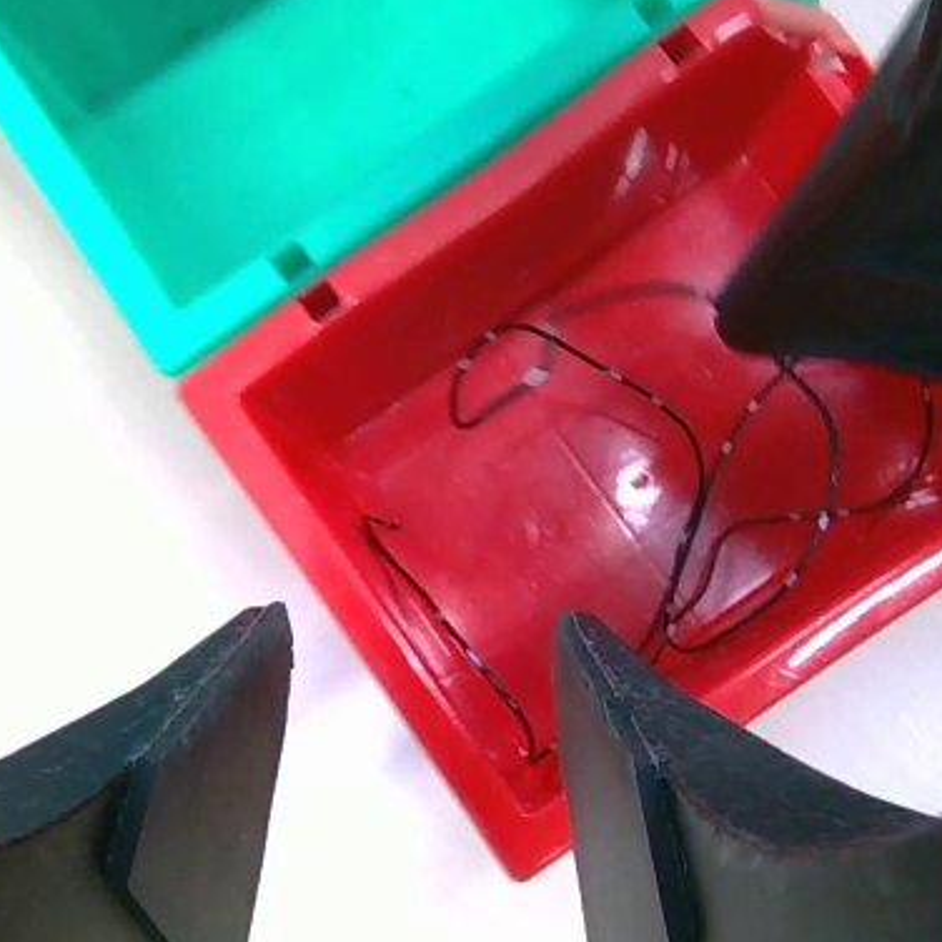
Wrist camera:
1. What direction, left or right, puts the gripper in line with the plain green bin at (234, 91)? Tell me briefly.
The plain green bin at (234, 91)? left.
2. Is the glossy red bin at (544, 512) right of the gripper or left of it? Tell me briefly.
Should be right.
